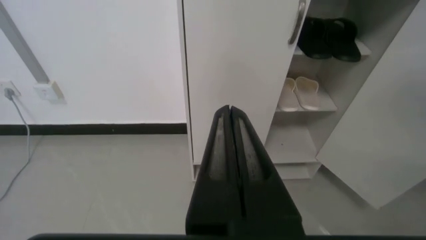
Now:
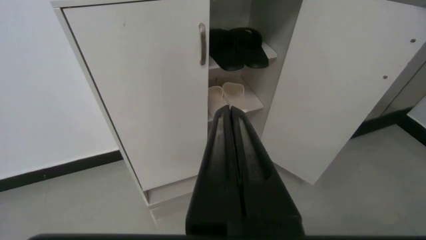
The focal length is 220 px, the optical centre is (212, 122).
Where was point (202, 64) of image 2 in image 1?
[290, 43]
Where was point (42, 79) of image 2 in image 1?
[135, 41]
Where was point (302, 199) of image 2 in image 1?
[356, 221]
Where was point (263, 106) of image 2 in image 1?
[337, 109]
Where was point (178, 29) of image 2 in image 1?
[281, 1]
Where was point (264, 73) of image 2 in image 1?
[349, 71]
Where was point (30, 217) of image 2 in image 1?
[96, 162]
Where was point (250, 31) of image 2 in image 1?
[343, 25]
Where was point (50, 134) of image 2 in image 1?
[128, 94]
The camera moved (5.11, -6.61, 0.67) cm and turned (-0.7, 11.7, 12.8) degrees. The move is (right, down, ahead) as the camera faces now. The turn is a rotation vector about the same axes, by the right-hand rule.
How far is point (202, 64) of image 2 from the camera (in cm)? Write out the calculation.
Same point in image 1: (290, 43)
Lens distortion: small
Without the rotation = (290, 43) rotated by (0.7, -11.7, -12.8) degrees = (224, 33)
Disparity in y = 33 - 64 = -31 px
Pixels from centre = 33 - 122 = -89 px
Depth = (focal length * move down - pixels from centre * move ahead) / disparity = (220 * (-6.61) - (-89) * 0.67) / (-31) = (-1454.2 - (-59.63)) / (-31) = -1394.57 / (-31) = 45.0 cm
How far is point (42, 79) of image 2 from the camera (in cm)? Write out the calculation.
Same point in image 1: (135, 41)
Lens distortion: small
Without the rotation = (135, 41) rotated by (0.7, -11.7, -12.8) degrees = (61, 56)
Disparity in y = 56 - 79 = -23 px
Pixels from centre = 56 - 122 = -66 px
Depth = (focal length * move down - pixels from centre * move ahead) / disparity = (220 * (-6.61) - (-66) * 0.67) / (-23) = (-1454.2 - (-44.22)) / (-23) = -1409.98 / (-23) = 61.3 cm
